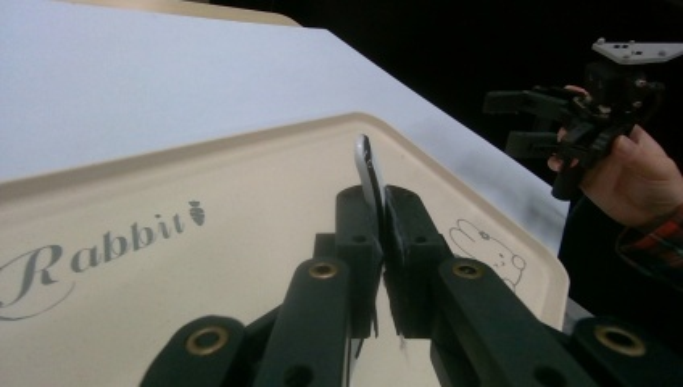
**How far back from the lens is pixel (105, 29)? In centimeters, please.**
Looks like 32 cm.

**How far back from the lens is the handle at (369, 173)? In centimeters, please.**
Looks like 10 cm.

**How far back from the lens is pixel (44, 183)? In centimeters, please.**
Looks like 18 cm.

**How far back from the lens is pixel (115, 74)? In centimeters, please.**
Looks like 28 cm.

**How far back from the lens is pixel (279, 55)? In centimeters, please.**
Looks like 45 cm.

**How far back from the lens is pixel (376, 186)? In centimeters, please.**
Looks like 10 cm.

